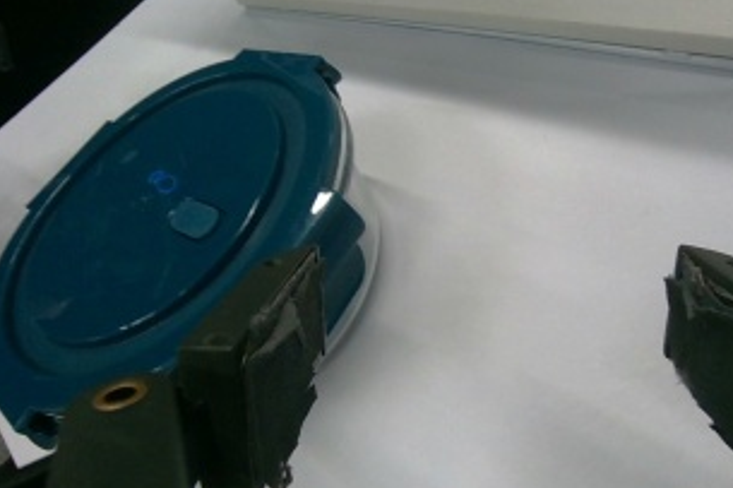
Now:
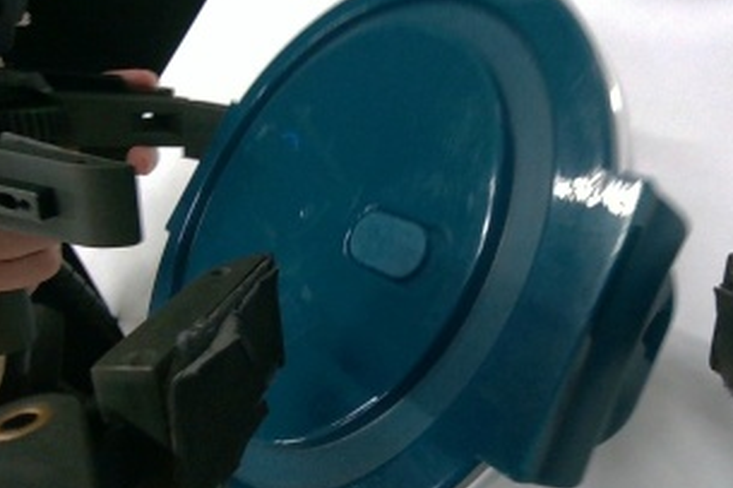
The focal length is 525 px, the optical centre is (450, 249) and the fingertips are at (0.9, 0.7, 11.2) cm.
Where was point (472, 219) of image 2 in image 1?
[246, 206]
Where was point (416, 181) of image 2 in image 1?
[220, 183]
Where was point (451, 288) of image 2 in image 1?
[225, 243]
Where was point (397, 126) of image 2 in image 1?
[212, 149]
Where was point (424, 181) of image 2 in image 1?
[224, 183]
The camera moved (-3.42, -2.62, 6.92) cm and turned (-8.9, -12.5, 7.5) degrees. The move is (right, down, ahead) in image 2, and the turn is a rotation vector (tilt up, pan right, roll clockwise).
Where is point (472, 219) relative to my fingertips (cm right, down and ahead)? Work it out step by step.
Same point in image 1: (246, 206)
Lens distortion: small
Without the rotation = (246, 206) rotated by (8.9, 12.5, -7.5) degrees = (358, 146)
Shift in x = 358 - 472 = -114 px
Pixels from centre = 358 - 450 = -92 px
Depth = (focal length · move right - pixels from centre · move ahead) / shift = (525 · (-3.42) - (-92) · 6.92) / (-114) = (-1795.5 - (-636.64)) / (-114) = -1158.86 / (-114) = 10.2 cm
Right of the camera = (x - centre x) · depth / focal length = (472 - 450) · 10.2 / 525 = 0.4 cm
Down from the camera = (y - centre y) · depth / focal length = (219 - 249) · 10.2 / 525 = -0.6 cm
From the fingertips = (right, down, depth) - fingertips = (0.4, -0.6, 10.2) - (0.9, 0.7, 11.2) = (-0.5, -1.3, -1.0) cm
Is that point where the fingertips would close? maybe
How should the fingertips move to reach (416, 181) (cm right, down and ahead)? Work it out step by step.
Same point in image 1: (220, 183)
Lens distortion: small
Without the rotation = (220, 183) rotated by (8.9, 12.5, -7.5) degrees = (331, 128)
Shift in x = 331 - 416 = -85 px
Pixels from centre = 331 - 450 = -119 px
Depth = (focal length · move right - pixels from centre · move ahead) / shift = (525 · (-3.42) - (-119) · 6.92) / (-85) = (-1795.5 - (-823.48)) / (-85) = -972.02 / (-85) = 11.4 cm
Right of the camera = (x - centre x) · depth / focal length = (416 - 450) · 11.4 / 525 = -0.7 cm
Down from the camera = (y - centre y) · depth / focal length = (181 - 249) · 11.4 / 525 = -1.5 cm
From the fingertips = (right, down, depth) - fingertips = (-0.7, -1.5, 11.4) - (0.9, 0.7, 11.2) = (-1.6, -2.2, 0.2) cm
Is that point where the fingertips would close? no
